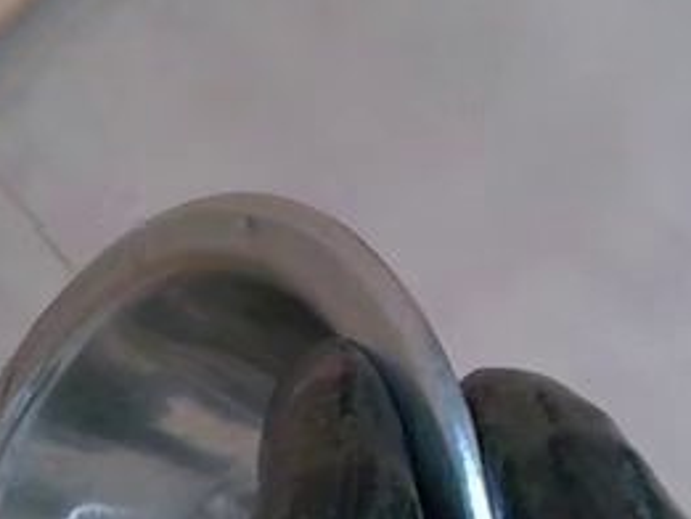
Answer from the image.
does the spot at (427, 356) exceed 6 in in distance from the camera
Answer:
No
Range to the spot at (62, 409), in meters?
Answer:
0.156 m
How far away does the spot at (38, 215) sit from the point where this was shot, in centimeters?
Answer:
70.6 cm
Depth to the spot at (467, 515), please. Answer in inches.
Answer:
2.9 in
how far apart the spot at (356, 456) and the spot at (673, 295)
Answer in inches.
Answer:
25.3 in
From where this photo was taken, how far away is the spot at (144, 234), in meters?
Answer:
0.141 m
